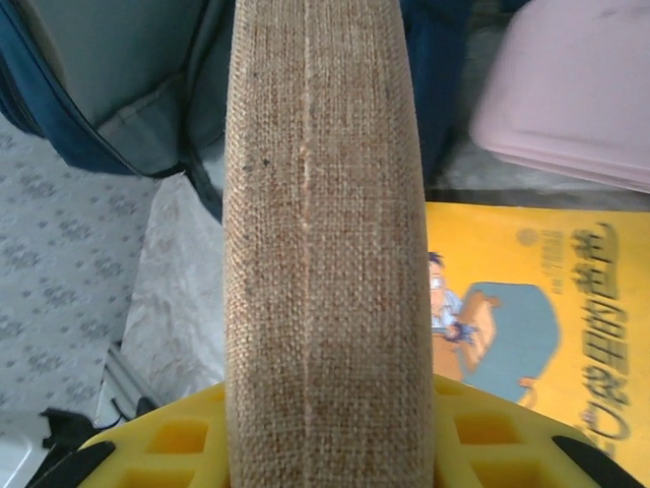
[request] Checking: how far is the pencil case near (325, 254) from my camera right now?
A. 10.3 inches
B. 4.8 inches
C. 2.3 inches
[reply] C
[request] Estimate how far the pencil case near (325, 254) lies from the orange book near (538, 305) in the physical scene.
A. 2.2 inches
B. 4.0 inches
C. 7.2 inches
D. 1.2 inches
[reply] C
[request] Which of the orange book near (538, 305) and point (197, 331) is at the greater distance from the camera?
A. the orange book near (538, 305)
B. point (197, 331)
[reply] B
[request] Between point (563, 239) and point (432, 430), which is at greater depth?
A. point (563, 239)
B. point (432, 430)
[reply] A
